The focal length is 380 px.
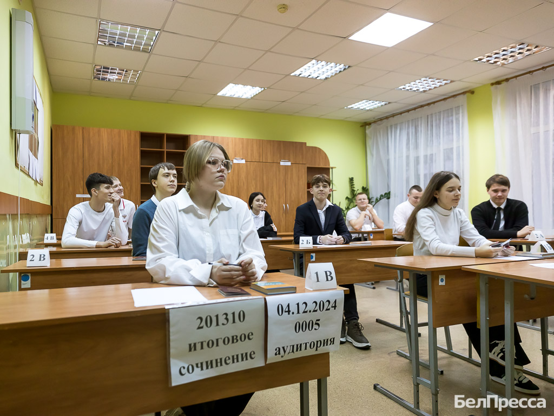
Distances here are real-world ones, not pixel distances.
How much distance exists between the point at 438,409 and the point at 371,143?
7.44 meters

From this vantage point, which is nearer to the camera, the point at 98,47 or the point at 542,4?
the point at 542,4

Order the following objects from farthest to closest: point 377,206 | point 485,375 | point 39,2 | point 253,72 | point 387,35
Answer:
point 377,206
point 253,72
point 387,35
point 39,2
point 485,375

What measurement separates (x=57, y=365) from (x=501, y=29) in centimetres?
527

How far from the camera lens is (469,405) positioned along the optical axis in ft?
7.07

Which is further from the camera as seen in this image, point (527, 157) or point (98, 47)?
point (527, 157)

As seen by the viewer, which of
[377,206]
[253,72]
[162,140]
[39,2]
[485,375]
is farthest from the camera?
[377,206]

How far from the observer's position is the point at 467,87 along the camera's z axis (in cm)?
659

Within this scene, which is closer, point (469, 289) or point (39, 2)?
point (469, 289)

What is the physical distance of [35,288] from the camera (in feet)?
7.51

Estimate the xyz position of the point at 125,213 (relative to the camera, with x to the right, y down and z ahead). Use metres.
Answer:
(-1.79, 0.07, 4.55)

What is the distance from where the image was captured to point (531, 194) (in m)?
5.75

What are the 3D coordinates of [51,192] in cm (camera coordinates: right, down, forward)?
(-353, -24, 599)

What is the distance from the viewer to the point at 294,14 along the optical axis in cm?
405

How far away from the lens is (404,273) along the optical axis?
4355 mm

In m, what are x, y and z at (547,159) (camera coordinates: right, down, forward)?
(3.94, -0.70, 5.58)

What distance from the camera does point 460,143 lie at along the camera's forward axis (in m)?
6.87

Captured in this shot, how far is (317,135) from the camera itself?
28.4ft

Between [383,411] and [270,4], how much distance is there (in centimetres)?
366

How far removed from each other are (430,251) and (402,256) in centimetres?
20

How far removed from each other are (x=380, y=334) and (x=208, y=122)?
17.9 ft

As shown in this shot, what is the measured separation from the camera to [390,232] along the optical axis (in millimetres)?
5949

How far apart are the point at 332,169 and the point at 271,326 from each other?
25.2ft
